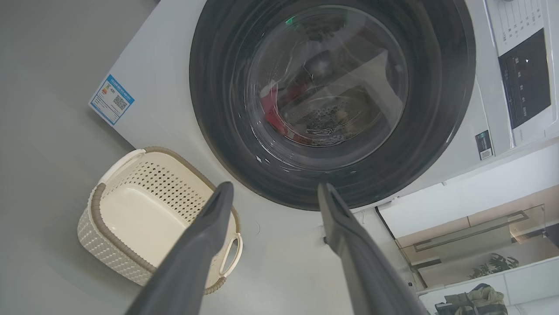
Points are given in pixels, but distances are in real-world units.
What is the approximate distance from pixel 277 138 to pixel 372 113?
0.189 m

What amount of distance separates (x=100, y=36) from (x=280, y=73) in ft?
1.762

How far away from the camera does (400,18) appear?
0.994 ft

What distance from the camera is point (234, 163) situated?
42.1 cm

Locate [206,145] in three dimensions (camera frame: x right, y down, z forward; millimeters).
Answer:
(-151, -14, 455)

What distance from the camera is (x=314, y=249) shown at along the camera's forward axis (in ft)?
3.449

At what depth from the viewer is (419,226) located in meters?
3.137

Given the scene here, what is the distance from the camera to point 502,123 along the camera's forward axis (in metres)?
0.338

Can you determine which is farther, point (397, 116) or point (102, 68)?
point (102, 68)

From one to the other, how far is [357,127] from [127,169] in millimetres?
449

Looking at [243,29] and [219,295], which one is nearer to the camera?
[243,29]

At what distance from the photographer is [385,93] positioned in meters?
0.376

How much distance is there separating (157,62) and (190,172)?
221mm

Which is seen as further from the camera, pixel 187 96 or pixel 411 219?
pixel 411 219

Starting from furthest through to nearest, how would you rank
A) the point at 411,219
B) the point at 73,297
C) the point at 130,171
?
1. the point at 411,219
2. the point at 130,171
3. the point at 73,297

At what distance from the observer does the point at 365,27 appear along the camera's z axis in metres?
0.331

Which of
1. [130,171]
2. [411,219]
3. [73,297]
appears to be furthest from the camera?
[411,219]

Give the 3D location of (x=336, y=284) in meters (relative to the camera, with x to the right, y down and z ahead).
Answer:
(0.297, 0.667, 1.081)

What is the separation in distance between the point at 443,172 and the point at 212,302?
22.27 inches

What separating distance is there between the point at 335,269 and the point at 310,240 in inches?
10.36

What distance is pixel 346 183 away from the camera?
0.423 m

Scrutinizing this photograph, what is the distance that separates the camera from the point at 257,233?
1.908 ft

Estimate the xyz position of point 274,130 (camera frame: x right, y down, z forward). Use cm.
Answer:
(-0.8, -4.7, 45.6)
